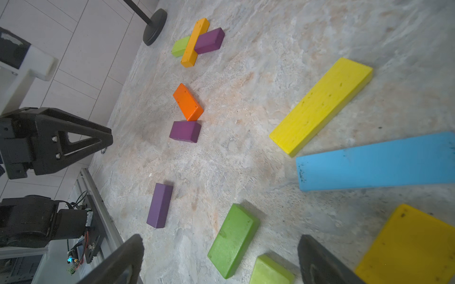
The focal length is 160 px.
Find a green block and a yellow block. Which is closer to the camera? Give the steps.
Green block: pixel (240, 224), depth: about 16.2 cm
Yellow block: pixel (348, 76), depth: about 13.7 cm
Comparison: 13.7 < 16.2
Answer: yellow block
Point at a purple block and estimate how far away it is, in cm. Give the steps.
Location: (209, 42)
Edges: (194, 47), (224, 36)
Size in pixels = sqrt((224 - 194)^2 + (47 - 36)^2) = 32 px
Physical size: about 6.2 cm
Depth = focal length * physical size / size in pixels = 160 * 6.2 / 32 = 31.0 cm
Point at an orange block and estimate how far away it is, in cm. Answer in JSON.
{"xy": [190, 107], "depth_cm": 26.9}
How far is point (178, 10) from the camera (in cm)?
47.8
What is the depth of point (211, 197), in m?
0.209
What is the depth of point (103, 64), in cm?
61.7
